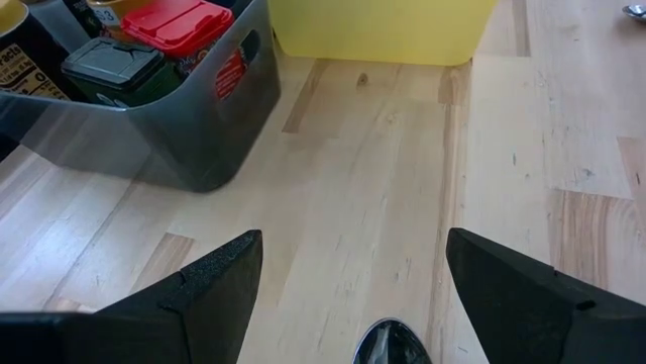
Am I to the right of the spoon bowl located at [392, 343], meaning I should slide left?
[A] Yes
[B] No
[B]
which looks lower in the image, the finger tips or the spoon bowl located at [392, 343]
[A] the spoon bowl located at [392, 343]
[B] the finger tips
[A]
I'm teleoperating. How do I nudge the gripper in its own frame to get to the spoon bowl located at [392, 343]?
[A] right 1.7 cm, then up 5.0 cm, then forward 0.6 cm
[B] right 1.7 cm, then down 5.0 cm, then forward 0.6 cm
[B]
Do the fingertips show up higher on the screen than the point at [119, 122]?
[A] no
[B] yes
[A]
